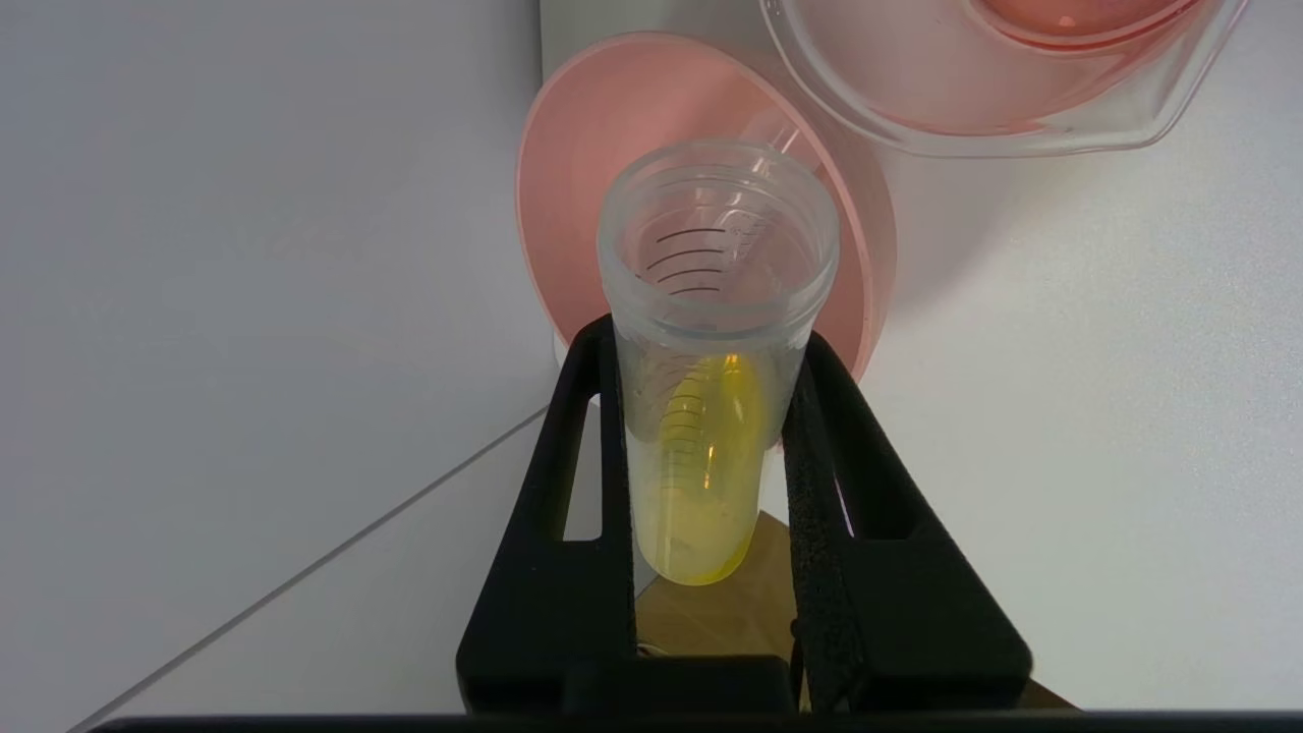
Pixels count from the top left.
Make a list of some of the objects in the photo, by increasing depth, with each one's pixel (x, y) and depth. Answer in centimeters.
1. clear plastic container: [930, 77], 21.6 cm
2. pink cup: [621, 99], 23.9 cm

